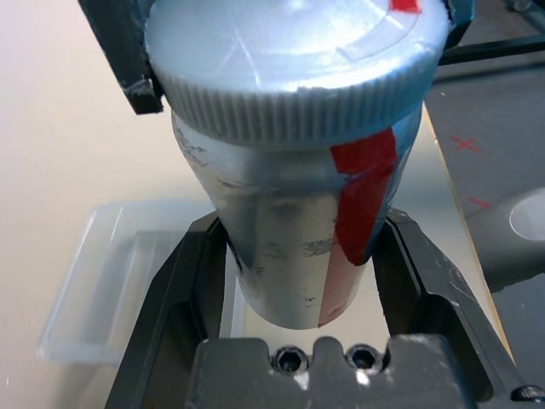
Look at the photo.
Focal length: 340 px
Q1. How far away does the silver bottle @ x=294, y=230 sit from the point where this was shot, in cm?
A1. 8.5 centimetres

Q2. Please tell me the depth of point x=403, y=135 as seen from the camera. Give it in cm.
A2. 6.9 centimetres

Q3. Depth comparison between point x=347, y=271 and point x=295, y=362: which is farther?
A3. point x=347, y=271

Q4. I'd like to know which is nearer the camera: point x=328, y=305 or point x=450, y=291.
A4. point x=450, y=291

Q5. What's the z-distance of point x=192, y=152 from the camera, in cm?
A5. 7.6 centimetres

Q6. What is the Euclidean distance between point x=403, y=135 and point x=510, y=366, in cm?
A6. 5.1 centimetres

